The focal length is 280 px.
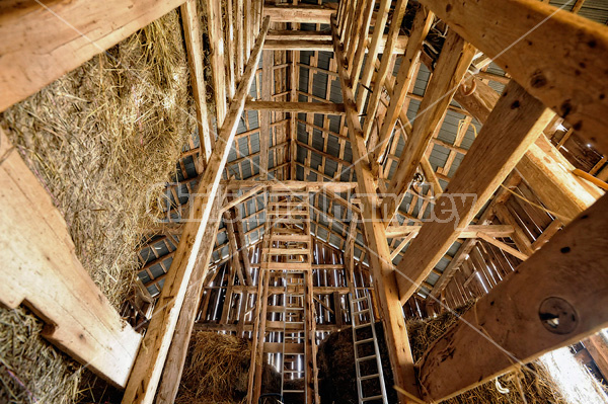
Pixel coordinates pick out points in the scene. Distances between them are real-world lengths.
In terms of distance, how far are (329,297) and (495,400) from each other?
7.18 metres

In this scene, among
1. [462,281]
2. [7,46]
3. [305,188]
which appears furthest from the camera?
[462,281]

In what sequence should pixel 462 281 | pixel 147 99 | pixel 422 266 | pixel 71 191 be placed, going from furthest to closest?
pixel 462 281 > pixel 147 99 > pixel 422 266 > pixel 71 191

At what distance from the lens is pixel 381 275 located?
1.83m

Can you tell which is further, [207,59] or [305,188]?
[305,188]

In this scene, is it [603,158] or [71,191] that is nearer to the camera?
[71,191]

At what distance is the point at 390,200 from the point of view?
2.04m

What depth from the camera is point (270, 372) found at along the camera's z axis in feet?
20.7

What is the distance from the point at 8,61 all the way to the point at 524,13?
149 cm

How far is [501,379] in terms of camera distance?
354cm

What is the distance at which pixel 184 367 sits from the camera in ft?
19.3

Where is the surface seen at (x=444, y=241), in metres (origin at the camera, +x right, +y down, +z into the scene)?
(0.64, 0.18, 1.29)

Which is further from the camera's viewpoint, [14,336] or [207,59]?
[207,59]

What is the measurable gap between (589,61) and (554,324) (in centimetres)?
66

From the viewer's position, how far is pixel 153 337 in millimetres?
1563

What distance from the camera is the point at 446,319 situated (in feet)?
15.2

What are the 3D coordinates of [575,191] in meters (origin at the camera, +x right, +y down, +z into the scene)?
(1.64, -0.06, 1.72)

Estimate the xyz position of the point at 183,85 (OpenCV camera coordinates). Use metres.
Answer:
(-0.99, -0.96, 2.34)

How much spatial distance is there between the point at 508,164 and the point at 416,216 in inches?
302

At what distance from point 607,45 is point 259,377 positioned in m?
5.65

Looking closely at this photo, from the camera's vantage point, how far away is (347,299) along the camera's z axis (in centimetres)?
1056

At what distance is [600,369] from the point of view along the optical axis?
433 cm

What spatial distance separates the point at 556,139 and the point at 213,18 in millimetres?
5579
